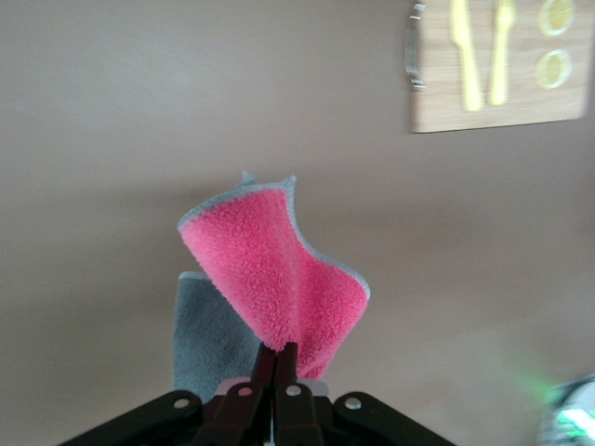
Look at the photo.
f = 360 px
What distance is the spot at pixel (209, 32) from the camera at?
approx. 43.2 centimetres
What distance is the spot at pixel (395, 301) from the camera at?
approx. 61.6 centimetres
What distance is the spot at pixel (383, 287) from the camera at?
approx. 60.1 centimetres
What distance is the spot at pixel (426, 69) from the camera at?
approx. 50.9 centimetres
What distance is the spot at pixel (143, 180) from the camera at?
approx. 45.3 centimetres
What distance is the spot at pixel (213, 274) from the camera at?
approx. 15.1 centimetres
